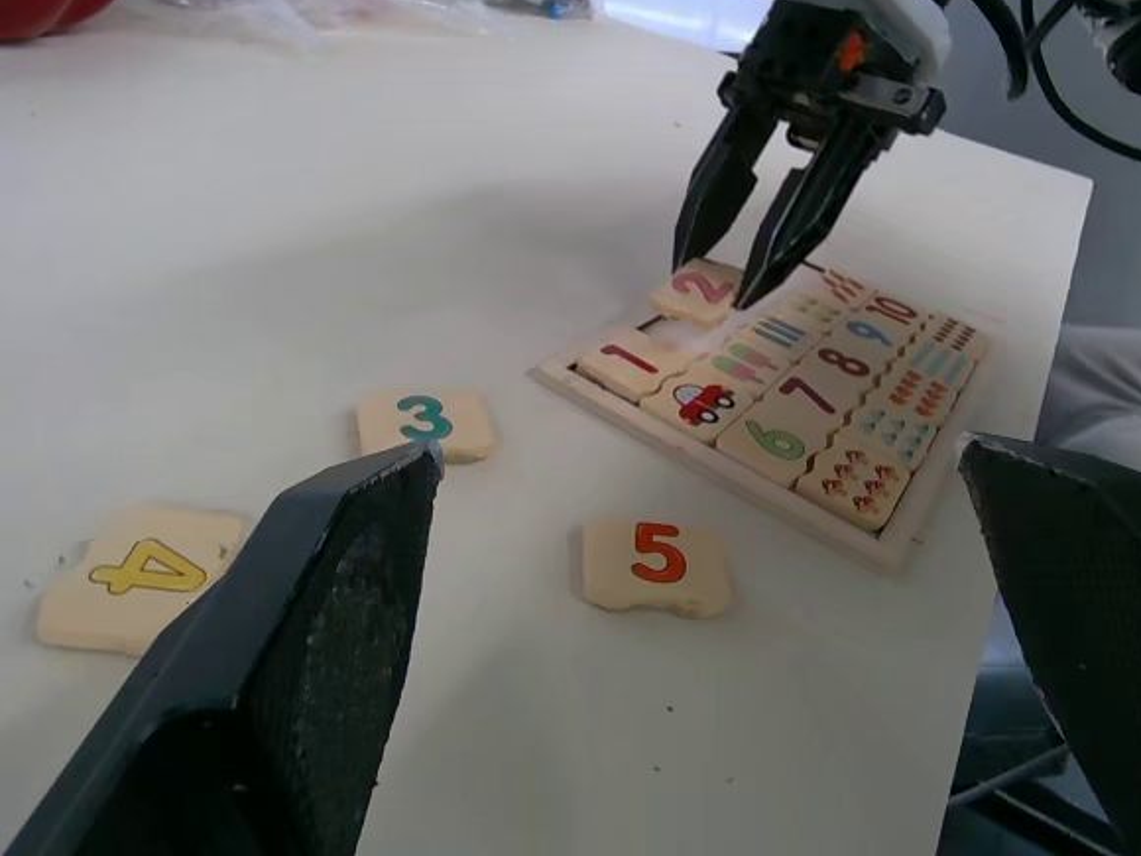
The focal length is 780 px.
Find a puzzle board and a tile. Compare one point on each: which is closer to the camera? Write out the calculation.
Puzzle board: at (829, 402), depth ≈ 27.6 cm
Tile: at (661, 565), depth ≈ 19.2 cm
Depths: 19.2 < 27.6
Closer: tile
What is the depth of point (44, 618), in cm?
14.6
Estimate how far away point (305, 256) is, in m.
0.289
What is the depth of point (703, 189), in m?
0.287
